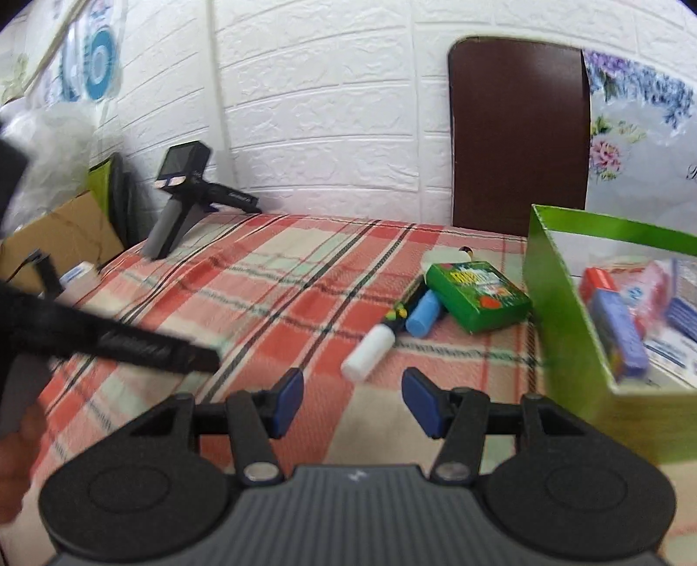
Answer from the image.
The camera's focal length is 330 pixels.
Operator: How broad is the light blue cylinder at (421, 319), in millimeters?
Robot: Looks like 18 mm.
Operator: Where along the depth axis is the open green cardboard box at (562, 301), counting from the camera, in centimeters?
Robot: Somewhere near 15.6 cm.
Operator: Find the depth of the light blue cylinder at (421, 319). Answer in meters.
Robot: 0.219 m.
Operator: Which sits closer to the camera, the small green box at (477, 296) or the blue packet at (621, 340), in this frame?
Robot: Looks like the blue packet.
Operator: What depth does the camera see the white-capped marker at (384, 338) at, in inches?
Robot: Depth: 8.1 in.
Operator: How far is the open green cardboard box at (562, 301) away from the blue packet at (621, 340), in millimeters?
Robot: Looks like 46 mm.
